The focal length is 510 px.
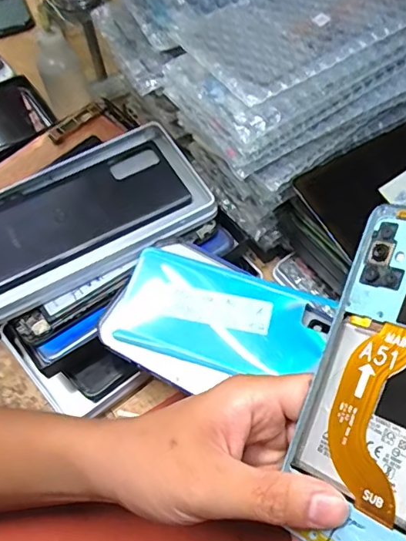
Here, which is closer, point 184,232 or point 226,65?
point 226,65

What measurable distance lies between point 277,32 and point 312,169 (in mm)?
85

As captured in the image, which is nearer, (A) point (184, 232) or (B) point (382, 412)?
(B) point (382, 412)

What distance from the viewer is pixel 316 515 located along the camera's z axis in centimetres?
20.5

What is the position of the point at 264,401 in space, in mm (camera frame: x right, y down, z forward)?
(30, 63, 234)

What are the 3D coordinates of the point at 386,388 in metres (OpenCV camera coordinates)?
(0.079, 0.051, 0.208)

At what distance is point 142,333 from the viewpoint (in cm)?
34.1

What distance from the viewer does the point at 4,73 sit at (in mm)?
526

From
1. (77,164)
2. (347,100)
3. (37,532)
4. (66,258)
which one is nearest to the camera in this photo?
(37,532)

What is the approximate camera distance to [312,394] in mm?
233

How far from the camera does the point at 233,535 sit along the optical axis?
0.966ft

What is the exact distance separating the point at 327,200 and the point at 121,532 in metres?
0.247

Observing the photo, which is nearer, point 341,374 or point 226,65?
point 341,374

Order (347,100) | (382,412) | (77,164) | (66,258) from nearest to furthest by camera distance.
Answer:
(382,412) → (347,100) → (66,258) → (77,164)

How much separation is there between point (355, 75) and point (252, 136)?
80mm

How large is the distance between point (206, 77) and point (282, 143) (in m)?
0.062

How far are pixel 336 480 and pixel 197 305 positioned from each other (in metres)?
0.162

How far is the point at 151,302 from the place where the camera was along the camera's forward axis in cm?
34.6

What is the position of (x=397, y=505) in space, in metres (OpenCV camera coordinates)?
(0.080, 0.097, 0.192)

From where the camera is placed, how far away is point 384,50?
33.5 centimetres

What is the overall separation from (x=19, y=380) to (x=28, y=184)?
0.488 feet

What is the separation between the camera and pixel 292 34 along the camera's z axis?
0.338 meters

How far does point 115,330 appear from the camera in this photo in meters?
0.341
